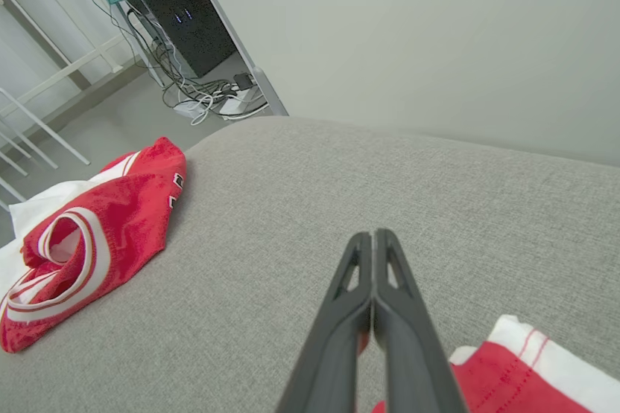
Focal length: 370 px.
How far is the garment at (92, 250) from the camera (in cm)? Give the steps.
Physical size ≈ 7.5 cm
Edges: (59, 209), (120, 284)
Size in the image = √((120 - 59)² + (284 - 209)²) = 97 px
Depth = focal length × physical size / size in the image = 370 × 7.5 / 97 = 28.6 cm
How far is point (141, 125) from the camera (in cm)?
165.3
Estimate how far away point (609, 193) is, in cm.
23.6
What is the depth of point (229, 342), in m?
0.218
